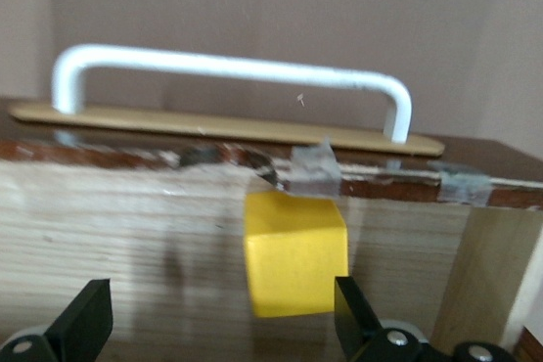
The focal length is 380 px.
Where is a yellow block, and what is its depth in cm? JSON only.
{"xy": [294, 252], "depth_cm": 16.5}
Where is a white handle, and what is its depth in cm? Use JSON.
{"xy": [228, 71], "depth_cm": 16.8}
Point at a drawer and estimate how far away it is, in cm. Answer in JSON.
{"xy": [111, 234], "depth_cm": 22.6}
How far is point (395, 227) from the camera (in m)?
0.229
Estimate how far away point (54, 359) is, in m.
0.096
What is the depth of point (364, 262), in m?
0.237
